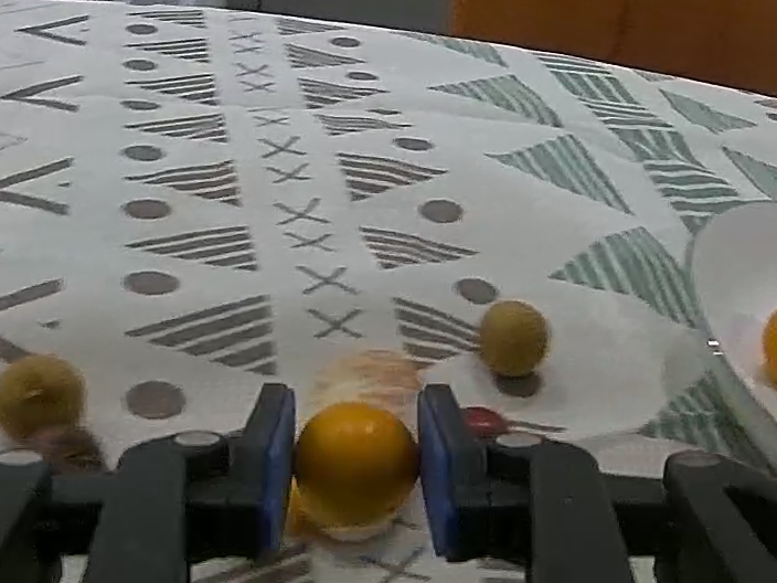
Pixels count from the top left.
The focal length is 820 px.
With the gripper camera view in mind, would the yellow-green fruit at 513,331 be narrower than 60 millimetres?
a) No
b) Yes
b

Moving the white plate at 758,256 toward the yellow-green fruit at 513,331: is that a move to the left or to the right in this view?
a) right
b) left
b

